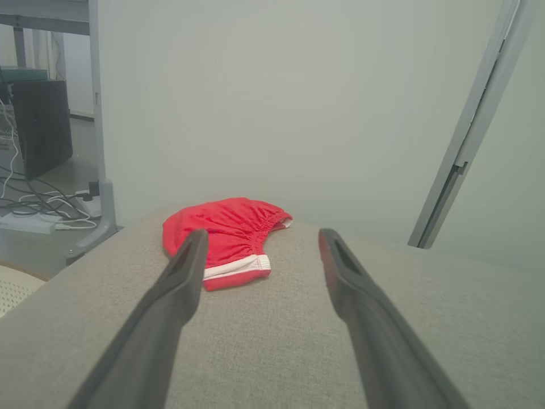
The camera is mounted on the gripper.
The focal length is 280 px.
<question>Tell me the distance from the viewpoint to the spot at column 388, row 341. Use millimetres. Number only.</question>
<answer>61</answer>
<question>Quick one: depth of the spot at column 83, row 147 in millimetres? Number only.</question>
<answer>2160</answer>
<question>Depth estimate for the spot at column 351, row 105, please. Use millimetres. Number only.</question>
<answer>703</answer>
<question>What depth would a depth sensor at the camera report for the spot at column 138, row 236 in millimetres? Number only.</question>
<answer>404</answer>
